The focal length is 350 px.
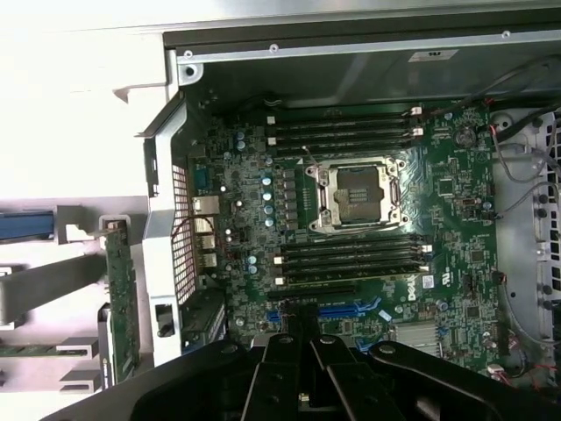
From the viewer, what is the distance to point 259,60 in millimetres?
203

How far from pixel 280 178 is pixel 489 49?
0.197 meters

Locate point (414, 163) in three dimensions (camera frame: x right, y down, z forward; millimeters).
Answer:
(137, -52, 350)

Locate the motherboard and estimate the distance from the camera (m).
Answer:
(456, 211), 0.352 m

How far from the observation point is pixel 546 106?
34.8 centimetres

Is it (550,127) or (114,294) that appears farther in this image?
(550,127)

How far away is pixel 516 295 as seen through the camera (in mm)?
364

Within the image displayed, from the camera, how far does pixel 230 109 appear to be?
0.326 m

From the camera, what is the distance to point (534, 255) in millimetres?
363

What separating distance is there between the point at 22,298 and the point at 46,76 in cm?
24.6

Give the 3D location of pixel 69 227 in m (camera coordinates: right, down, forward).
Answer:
(-0.207, 0.013, 0.338)

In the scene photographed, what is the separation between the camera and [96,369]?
36.4 centimetres

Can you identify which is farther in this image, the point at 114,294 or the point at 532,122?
the point at 532,122

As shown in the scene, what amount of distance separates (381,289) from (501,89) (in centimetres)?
21.7

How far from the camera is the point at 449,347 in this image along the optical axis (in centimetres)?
35.7

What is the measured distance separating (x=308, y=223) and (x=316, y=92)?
125mm

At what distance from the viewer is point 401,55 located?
229 mm
